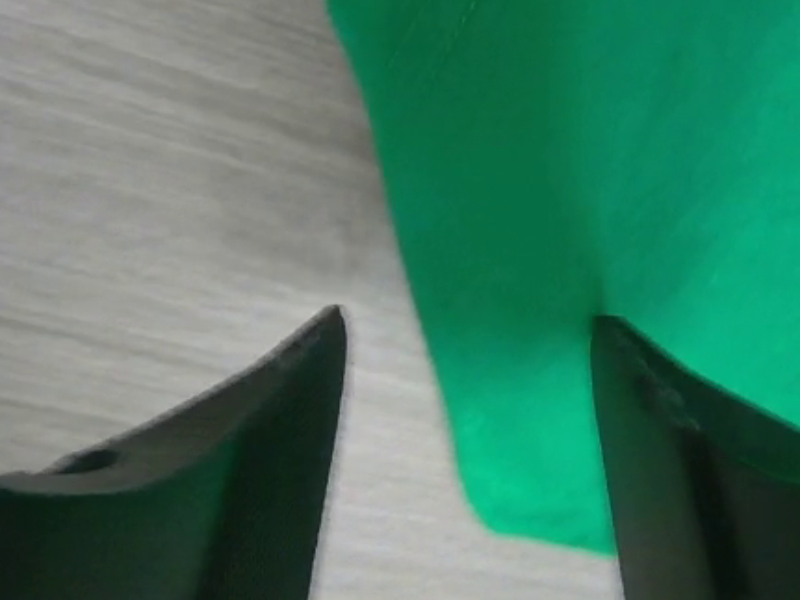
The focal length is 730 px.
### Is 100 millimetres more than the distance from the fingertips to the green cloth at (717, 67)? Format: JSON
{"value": true}

